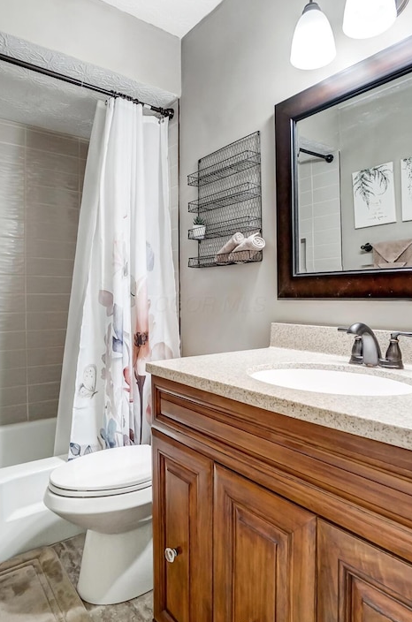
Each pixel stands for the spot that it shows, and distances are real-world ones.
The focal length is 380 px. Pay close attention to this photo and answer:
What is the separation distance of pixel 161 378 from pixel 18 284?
1.70 metres

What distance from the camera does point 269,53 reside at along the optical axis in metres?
1.54

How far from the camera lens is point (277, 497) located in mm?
770

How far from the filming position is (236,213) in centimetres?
171

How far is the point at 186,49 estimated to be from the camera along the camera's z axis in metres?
2.00

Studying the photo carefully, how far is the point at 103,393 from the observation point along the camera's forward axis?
6.16 ft

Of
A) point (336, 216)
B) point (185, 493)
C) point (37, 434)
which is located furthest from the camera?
point (37, 434)

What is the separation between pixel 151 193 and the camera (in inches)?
79.8

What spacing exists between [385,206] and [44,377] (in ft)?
7.38

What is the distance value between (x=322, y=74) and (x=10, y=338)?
2201 mm

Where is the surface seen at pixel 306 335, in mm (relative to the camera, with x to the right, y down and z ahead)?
(363, 87, 1377)

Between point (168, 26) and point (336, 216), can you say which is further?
point (168, 26)

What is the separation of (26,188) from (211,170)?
4.36 feet

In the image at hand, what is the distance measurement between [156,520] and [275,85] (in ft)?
5.35

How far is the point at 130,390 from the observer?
1893 mm

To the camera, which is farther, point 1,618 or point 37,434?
point 37,434

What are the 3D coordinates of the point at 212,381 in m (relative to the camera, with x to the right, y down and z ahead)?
(0.02, 0.17, 0.91)

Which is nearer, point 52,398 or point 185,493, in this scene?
point 185,493

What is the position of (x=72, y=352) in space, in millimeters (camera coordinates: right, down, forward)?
(-663, 208, 1917)

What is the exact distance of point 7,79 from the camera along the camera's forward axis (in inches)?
72.5

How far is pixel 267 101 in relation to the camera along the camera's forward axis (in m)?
1.54

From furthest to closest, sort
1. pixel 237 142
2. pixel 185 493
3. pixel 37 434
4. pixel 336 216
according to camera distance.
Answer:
1. pixel 37 434
2. pixel 237 142
3. pixel 336 216
4. pixel 185 493

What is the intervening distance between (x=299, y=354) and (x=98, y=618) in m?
1.16
